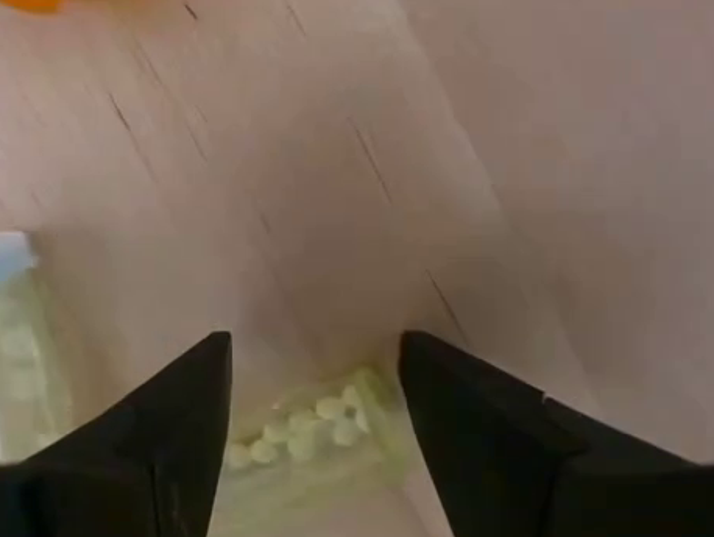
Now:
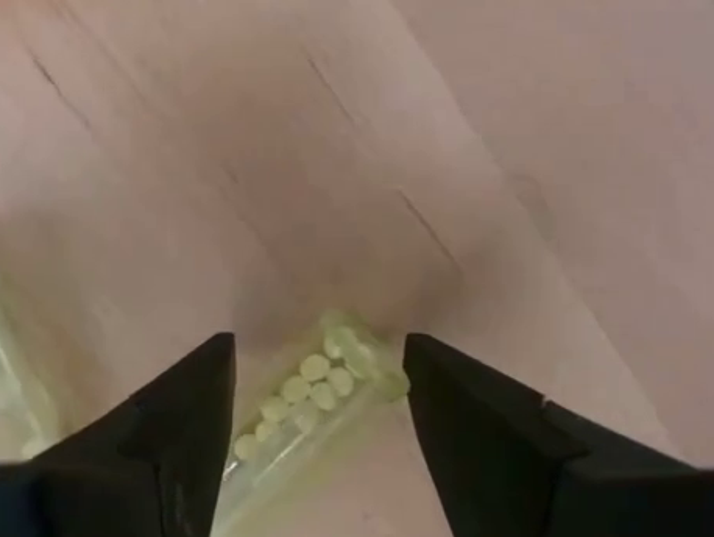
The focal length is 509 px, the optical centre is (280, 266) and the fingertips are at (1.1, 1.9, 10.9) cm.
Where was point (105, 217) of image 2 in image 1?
[145, 243]
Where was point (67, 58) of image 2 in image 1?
[139, 104]
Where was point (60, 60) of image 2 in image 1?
[133, 105]
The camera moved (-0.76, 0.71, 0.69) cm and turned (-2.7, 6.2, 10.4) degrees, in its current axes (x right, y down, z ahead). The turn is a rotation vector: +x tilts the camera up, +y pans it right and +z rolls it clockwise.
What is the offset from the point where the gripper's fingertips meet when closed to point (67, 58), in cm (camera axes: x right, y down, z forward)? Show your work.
Match in image 1: (139, 104)
Lens distortion: small
Corrected for the turn = (139, 104) rotated by (2.7, -6.2, -10.4) degrees = (44, 105)
Shift in y = 105 - 58 = 47 px
Pixels from centre = 105 - 266 = -161 px
Depth = (focal length * move down - pixels from centre * move ahead) / shift = (509 * 0.71 - (-161) * 0.69) / 47 = (361.39 - (-111.09)) / 47 = 472.48 / 47 = 10.1 cm
Right of the camera = (x - centre x) * depth / focal length = (67 - 280) * 10.1 / 509 = -4.2 cm
Down from the camera = (y - centre y) * depth / focal length = (58 - 266) * 10.1 / 509 = -4.1 cm
From the fingertips = (right, down, depth) - fingertips = (-4.2, -4.1, 10.1) - (1.1, 1.9, 10.9) = (-5.3, -6.0, -0.8) cm
Between the fingers? no
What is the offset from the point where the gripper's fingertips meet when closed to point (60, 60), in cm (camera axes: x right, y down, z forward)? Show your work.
Match in image 1: (133, 105)
Lens distortion: small
Corrected for the turn = (133, 105) rotated by (2.7, -6.2, -10.4) degrees = (38, 107)
Shift in y = 107 - 60 = 47 px
Pixels from centre = 107 - 266 = -159 px
Depth = (focal length * move down - pixels from centre * move ahead) / shift = (509 * 0.71 - (-159) * 0.69) / 47 = (361.39 - (-109.71)) / 47 = 471.1 / 47 = 10.0 cm
Right of the camera = (x - centre x) * depth / focal length = (60 - 280) * 10.0 / 509 = -4.3 cm
Down from the camera = (y - centre y) * depth / focal length = (60 - 266) * 10.0 / 509 = -4.0 cm
From the fingertips = (right, down, depth) - fingertips = (-4.3, -4.0, 10.0) - (1.1, 1.9, 10.9) = (-5.4, -5.9, -0.9) cm
Between the fingers? no
